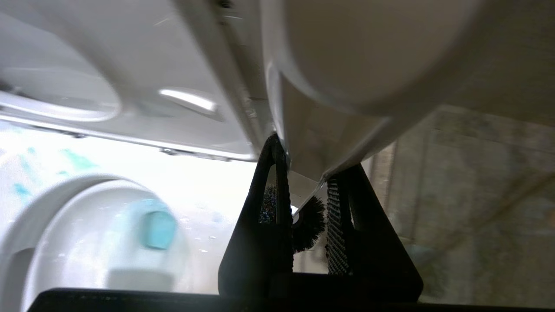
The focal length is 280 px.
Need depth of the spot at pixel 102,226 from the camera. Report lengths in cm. 52.6 cm from the camera.
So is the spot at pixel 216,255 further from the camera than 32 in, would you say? no
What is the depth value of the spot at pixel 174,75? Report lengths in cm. The depth is 20.4 cm.
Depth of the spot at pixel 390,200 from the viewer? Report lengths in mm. Its depth is about 746 mm.
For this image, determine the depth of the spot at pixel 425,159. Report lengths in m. It's roughly 0.790 m from the lens.
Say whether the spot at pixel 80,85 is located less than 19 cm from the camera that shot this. no
